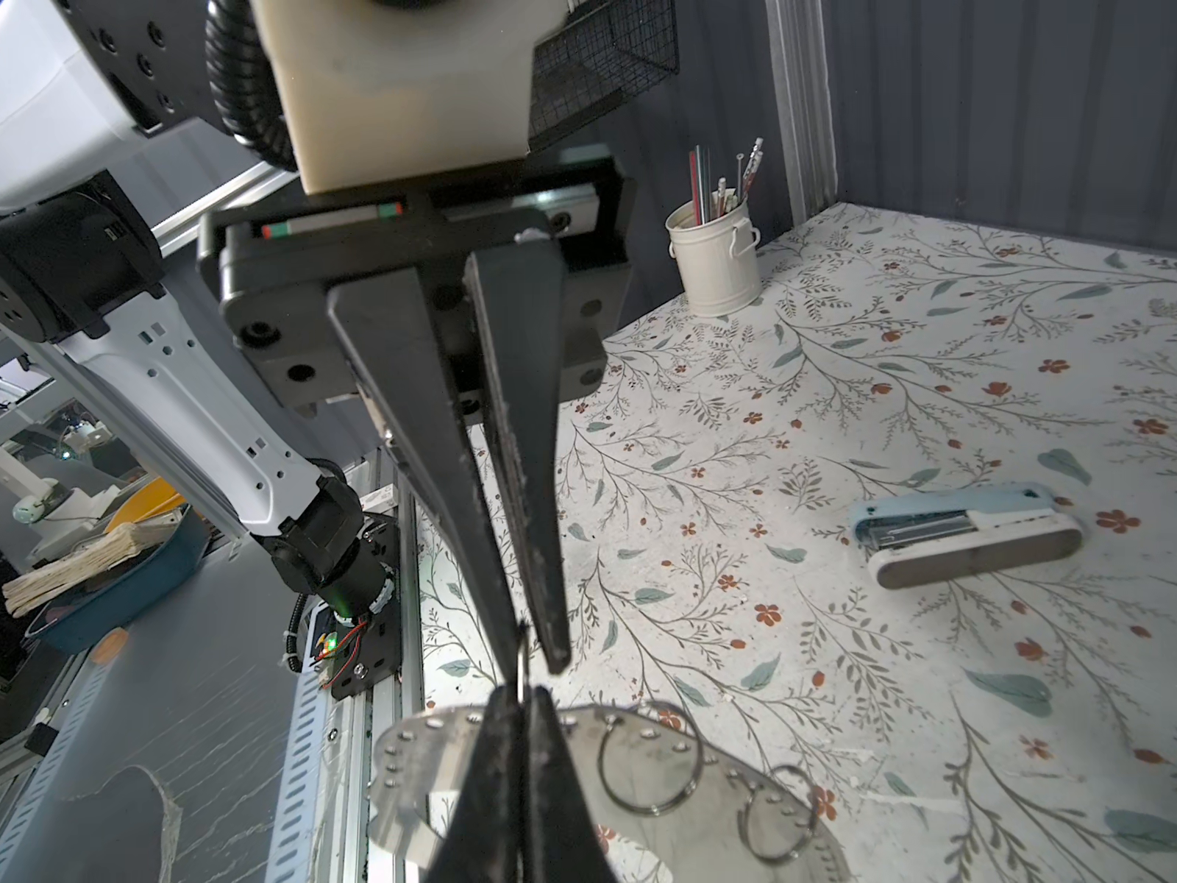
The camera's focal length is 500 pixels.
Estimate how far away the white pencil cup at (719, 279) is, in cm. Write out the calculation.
Physical size: about 11.1 cm
Endpoints: (712, 220), (724, 314)
Size in the image = sqrt((724 - 712)^2 + (314 - 220)^2) = 95 px
Distance from the camera = focal length * physical size / size in the image = 500 * 11.1 / 95 = 58.4 cm
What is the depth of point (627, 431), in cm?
55.3
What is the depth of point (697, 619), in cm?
36.2
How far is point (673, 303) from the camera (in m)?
0.714
